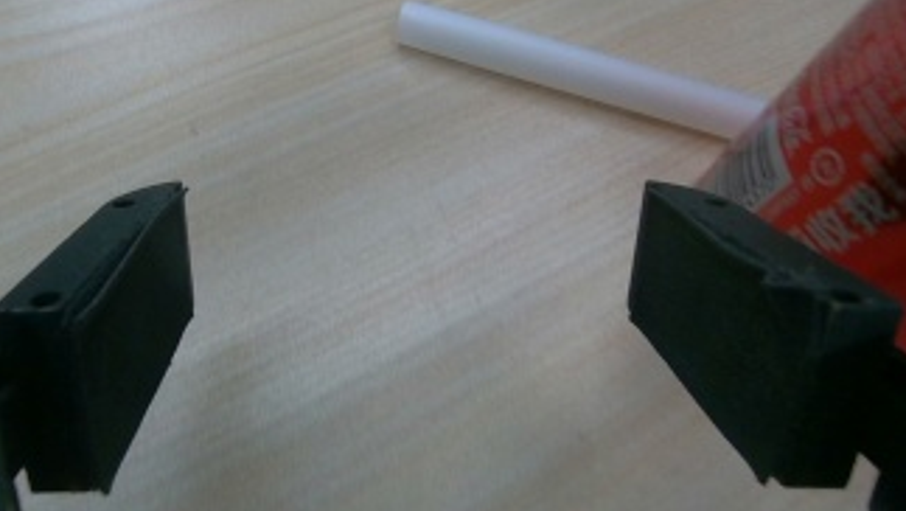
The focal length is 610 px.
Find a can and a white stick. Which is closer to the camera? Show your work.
Can: pixel (840, 167), depth ≈ 9.1 cm
White stick: pixel (674, 99), depth ≈ 15.6 cm
Depths: 9.1 < 15.6
Answer: can
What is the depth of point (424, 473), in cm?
11.2
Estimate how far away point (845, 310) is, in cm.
6.0
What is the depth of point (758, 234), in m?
0.08
